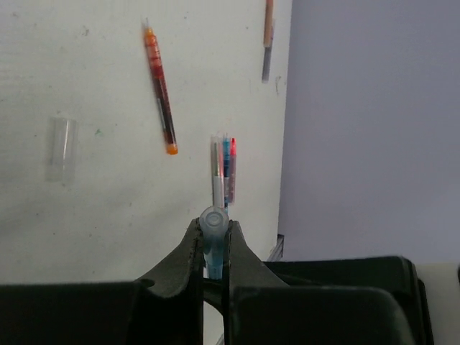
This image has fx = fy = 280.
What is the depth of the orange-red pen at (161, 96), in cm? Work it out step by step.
Physical size ≈ 11.9 cm
Endpoints: (146, 22), (174, 154)
Apparent size = √((174 − 146)² + (154 − 22)²) = 135 px
Depth = focal length × physical size / apparent size = 280 × 11.9 / 135 = 24.7 cm
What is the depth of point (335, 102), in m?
0.712
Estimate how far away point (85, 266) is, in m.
0.208
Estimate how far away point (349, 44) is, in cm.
67.0
